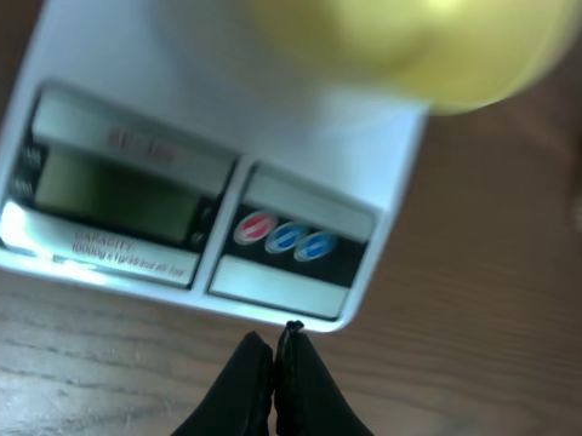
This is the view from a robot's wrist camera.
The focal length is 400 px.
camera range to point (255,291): 0.16 meters
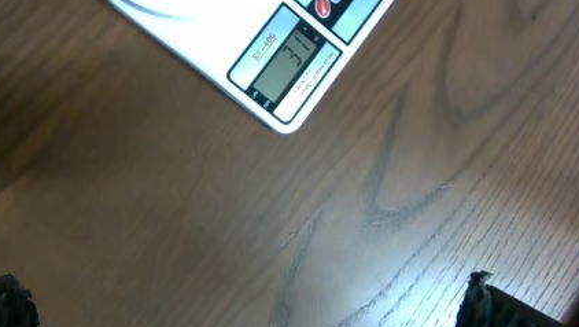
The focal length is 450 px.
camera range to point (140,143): 0.31 meters
